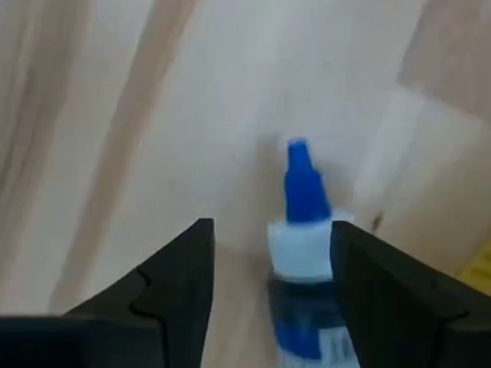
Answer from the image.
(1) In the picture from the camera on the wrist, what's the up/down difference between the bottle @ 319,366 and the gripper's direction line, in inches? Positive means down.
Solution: 1.5
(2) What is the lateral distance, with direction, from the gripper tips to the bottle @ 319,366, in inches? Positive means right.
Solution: 0.5
